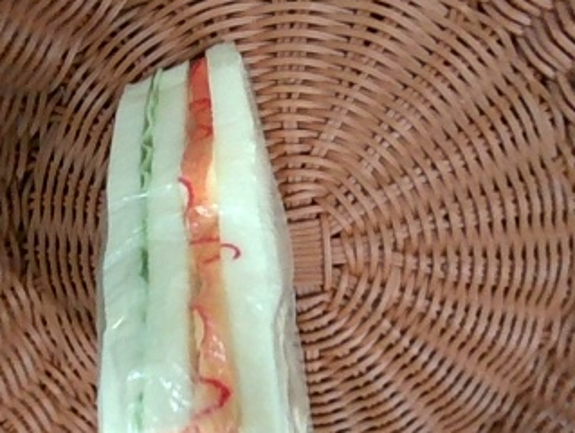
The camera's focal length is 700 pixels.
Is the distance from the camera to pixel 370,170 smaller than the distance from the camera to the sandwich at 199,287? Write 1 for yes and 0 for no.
0
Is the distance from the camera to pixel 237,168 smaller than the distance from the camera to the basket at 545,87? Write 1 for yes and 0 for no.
1
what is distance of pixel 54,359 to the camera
292 millimeters
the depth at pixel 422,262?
276 millimeters
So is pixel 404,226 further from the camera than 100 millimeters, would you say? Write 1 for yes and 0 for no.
1
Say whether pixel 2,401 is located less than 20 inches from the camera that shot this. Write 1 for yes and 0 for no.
1
